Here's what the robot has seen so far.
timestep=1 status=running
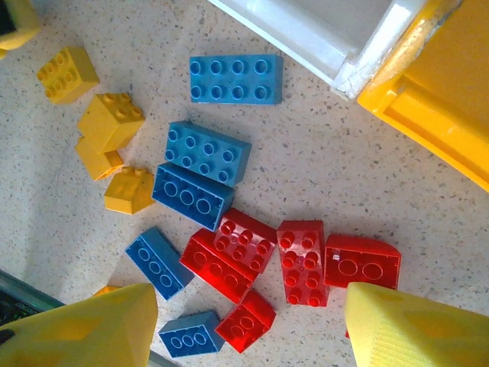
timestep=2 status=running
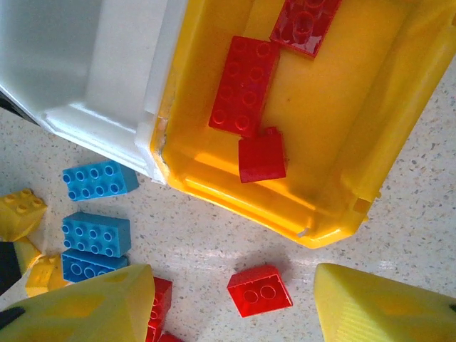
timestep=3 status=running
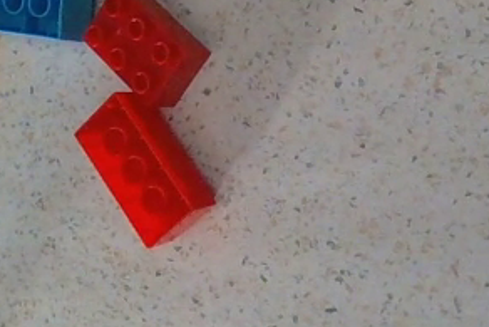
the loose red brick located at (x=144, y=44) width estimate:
34 millimeters
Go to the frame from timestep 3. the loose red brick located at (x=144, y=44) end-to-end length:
50 millimeters
